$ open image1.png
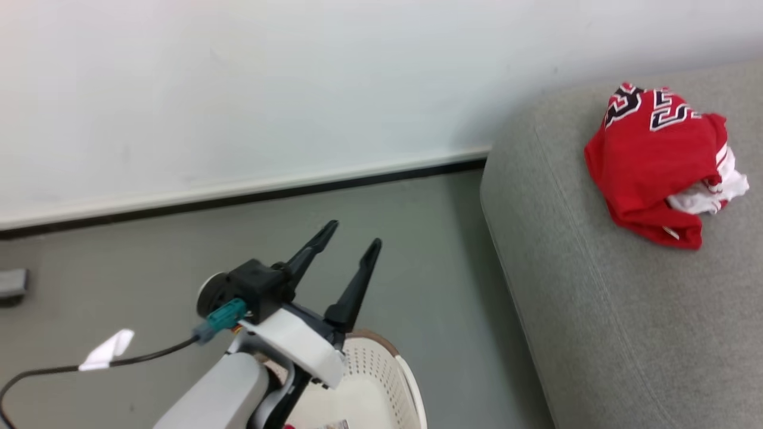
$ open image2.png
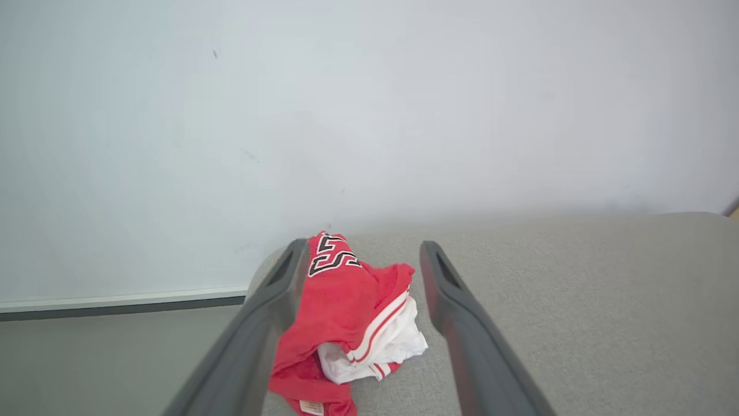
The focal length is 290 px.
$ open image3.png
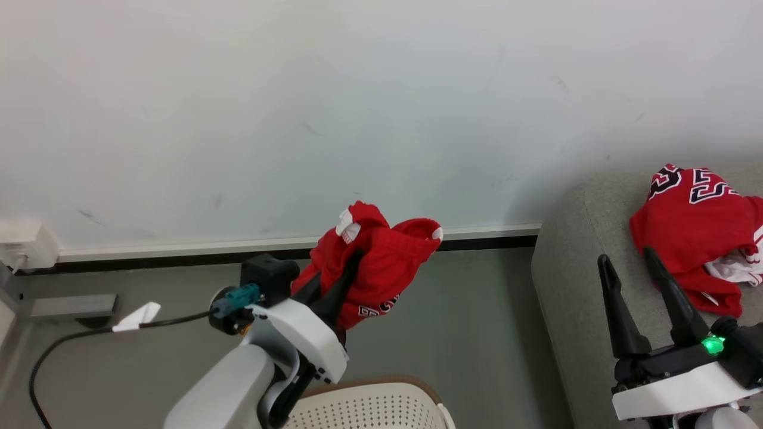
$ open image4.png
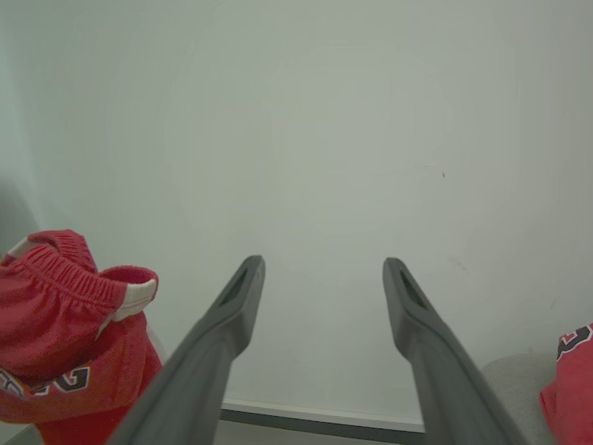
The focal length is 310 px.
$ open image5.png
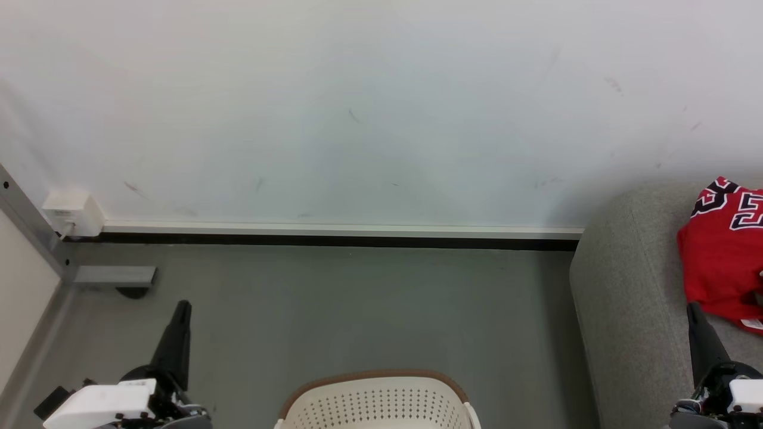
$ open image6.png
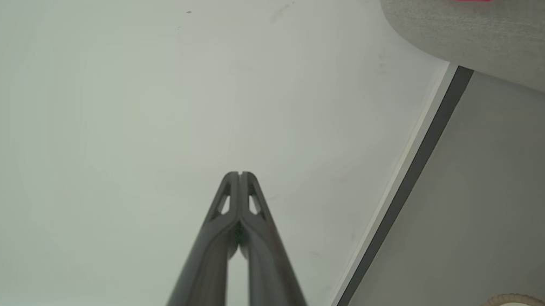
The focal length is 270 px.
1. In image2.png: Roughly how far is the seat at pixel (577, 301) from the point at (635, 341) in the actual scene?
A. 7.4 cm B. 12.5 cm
A
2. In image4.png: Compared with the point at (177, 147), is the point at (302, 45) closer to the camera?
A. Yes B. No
A
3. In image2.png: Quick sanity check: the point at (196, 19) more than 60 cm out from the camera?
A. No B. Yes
A
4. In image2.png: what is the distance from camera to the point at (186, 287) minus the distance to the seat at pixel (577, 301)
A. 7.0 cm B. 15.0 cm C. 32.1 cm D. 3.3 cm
C
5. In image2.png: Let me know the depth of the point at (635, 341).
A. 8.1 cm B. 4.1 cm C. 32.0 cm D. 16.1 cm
C
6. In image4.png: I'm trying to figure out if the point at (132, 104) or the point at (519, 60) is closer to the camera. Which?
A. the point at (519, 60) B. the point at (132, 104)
A
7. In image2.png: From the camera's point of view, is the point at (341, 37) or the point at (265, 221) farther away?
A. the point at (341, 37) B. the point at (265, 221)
B
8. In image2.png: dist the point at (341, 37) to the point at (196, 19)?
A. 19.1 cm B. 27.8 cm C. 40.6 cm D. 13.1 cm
A
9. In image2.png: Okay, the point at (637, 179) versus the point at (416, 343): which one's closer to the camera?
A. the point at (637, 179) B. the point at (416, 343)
B
